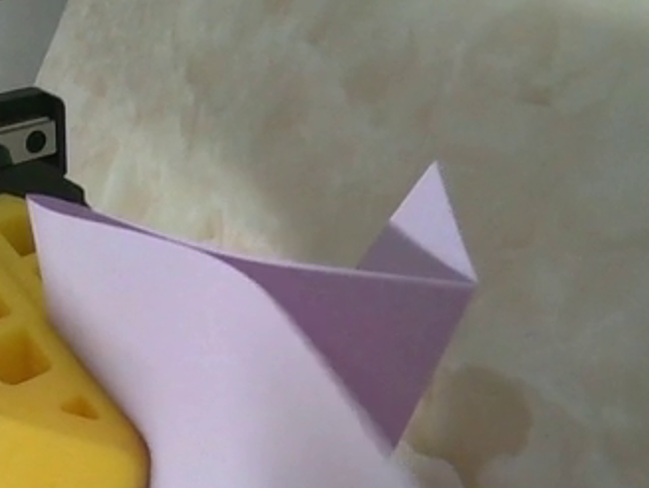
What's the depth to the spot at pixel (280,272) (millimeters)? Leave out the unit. 95
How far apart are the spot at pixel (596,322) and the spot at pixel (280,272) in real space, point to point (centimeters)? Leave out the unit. 9.0
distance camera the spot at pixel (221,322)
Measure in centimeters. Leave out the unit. 10.2
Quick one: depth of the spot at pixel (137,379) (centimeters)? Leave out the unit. 12.2
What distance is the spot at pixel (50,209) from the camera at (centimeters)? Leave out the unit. 12.2
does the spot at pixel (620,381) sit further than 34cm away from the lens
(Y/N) N
